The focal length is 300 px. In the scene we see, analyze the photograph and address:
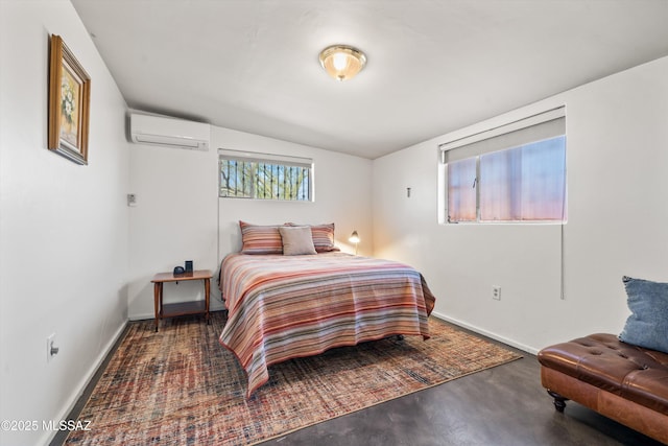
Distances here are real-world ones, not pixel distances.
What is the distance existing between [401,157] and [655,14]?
272 cm

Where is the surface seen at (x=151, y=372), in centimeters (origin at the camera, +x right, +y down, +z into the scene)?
(-130, 107, 212)

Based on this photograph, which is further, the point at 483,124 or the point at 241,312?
the point at 483,124

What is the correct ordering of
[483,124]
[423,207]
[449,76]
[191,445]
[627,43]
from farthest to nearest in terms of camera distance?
[423,207]
[483,124]
[449,76]
[627,43]
[191,445]

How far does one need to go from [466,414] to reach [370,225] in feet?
10.7

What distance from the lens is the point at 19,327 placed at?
121 cm

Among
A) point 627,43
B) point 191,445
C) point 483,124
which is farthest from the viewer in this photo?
point 483,124

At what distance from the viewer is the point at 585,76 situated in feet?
6.79

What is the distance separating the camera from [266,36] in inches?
75.7

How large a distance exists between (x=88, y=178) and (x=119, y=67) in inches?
42.4

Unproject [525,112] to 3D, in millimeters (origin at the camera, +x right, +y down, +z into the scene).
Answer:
(1657, -957, 2562)

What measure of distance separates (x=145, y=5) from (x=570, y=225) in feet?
10.5

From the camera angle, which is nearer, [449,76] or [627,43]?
[627,43]

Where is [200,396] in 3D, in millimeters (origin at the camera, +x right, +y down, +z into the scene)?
(-822, 1070, 1829)

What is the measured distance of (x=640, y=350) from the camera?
5.31ft

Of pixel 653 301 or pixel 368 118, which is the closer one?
pixel 653 301

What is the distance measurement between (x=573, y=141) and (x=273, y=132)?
10.1 feet

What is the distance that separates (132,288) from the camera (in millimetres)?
3287

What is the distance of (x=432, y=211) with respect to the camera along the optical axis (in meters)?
3.53

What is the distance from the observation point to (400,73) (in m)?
2.24

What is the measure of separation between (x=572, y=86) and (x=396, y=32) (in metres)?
1.46

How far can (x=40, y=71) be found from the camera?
55.2 inches

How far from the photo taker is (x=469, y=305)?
3.07m
